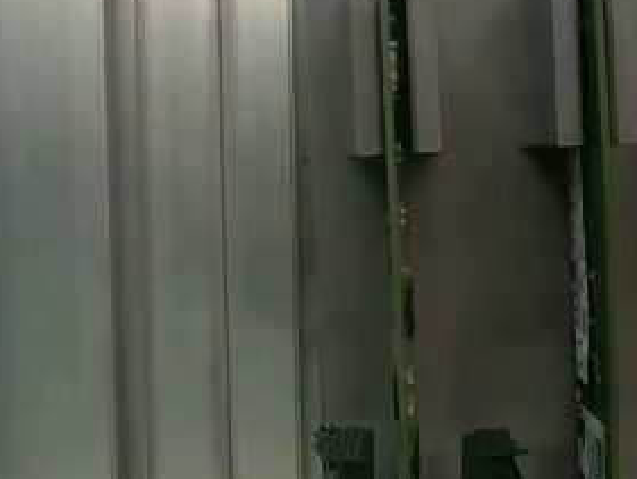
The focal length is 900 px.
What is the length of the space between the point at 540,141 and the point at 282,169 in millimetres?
55

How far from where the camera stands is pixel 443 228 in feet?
0.598

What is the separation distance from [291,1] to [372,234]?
0.172ft

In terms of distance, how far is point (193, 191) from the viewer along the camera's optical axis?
0.193 m

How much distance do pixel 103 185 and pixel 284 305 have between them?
4.6cm

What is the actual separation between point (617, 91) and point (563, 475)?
81mm

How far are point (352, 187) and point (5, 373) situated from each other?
3.32 inches

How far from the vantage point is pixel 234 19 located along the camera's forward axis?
7.40 inches

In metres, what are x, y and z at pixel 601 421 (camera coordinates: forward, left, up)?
(0.162, -0.052, -0.033)

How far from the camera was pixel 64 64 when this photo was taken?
0.625ft

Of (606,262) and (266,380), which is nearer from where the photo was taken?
(606,262)

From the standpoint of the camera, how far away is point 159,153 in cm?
19.2

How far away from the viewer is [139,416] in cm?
19.8

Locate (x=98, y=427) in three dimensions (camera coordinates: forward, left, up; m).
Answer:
(0.198, 0.047, -0.040)

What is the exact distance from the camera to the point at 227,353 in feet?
0.642

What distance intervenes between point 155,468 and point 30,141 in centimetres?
7.5

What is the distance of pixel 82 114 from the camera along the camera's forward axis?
0.628ft

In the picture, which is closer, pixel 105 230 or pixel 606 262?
pixel 606 262

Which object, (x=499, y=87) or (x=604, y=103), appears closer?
(x=604, y=103)

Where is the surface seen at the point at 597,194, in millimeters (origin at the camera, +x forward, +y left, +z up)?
(157, -50, 8)

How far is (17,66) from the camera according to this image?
0.191 metres
